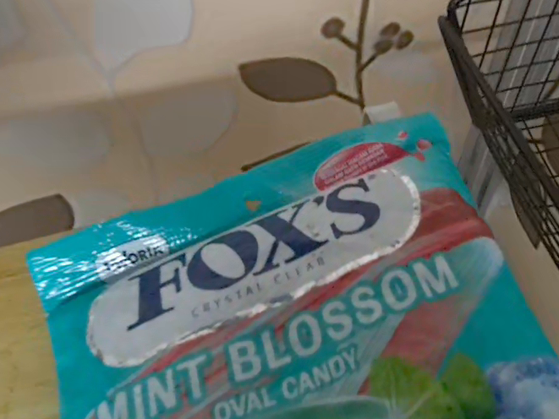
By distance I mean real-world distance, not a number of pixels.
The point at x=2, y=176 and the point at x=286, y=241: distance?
36.0cm

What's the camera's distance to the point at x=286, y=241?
16.1cm

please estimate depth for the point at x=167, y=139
45.5cm

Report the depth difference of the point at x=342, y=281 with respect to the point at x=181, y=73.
-25.8cm

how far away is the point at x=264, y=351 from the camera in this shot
14.7cm

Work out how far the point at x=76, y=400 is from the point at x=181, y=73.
28.4cm

